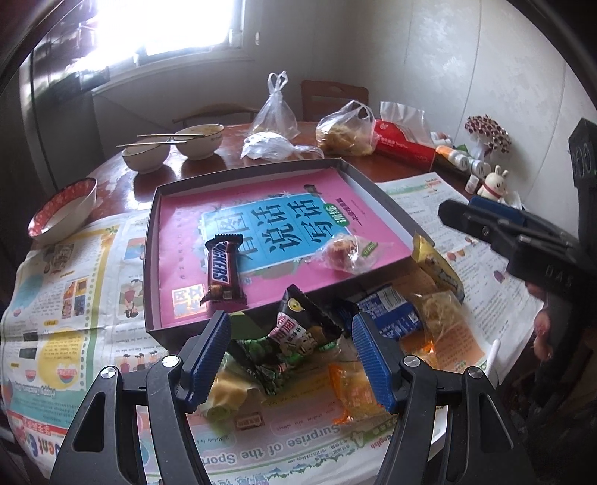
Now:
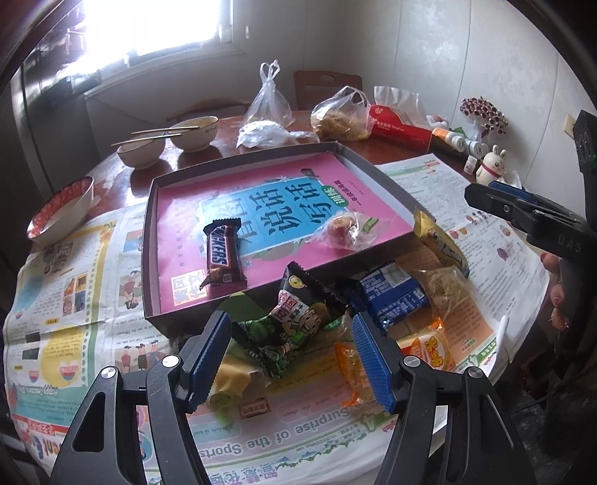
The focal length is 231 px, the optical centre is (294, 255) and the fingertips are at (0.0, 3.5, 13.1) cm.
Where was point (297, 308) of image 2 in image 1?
[295, 331]
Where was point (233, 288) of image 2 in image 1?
[233, 306]
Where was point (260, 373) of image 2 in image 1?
[256, 390]
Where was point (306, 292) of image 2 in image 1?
[304, 316]
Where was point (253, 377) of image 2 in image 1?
[250, 393]
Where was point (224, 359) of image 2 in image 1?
[222, 369]
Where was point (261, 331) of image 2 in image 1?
[259, 351]
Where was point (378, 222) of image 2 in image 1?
[378, 247]
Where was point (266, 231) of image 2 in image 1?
[267, 248]
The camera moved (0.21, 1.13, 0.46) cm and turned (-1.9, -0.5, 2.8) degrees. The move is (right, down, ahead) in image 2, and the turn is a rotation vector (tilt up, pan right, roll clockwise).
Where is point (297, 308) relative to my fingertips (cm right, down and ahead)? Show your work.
In image 1: (295, 331)
Lens distortion: too large to triangulate
Depth ~ 14.4 cm
Right of the camera = (x - centre x) * depth / focal length = (297 - 294) * 14.4 / 231 = 0.2 cm
Down from the camera = (y - centre y) * depth / focal length = (308 - 255) * 14.4 / 231 = 3.3 cm
From the fingertips = (right, down, depth) - fingertips = (0.2, 3.3, 14.4) - (0.0, 3.5, 13.1) = (0.2, -0.2, 1.3) cm
Between the fingers? maybe
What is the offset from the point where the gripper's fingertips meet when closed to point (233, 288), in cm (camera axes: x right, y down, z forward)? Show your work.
In image 1: (233, 306)
Lens distortion: too large to triangulate
Depth ~ 18.4 cm
Right of the camera ~ -5.0 cm
Down from the camera ~ 2.7 cm
From the fingertips = (right, down, depth) - fingertips = (-5.0, 2.7, 18.4) - (0.0, 3.5, 13.1) = (-5.0, -0.8, 5.3) cm
Between the fingers? no
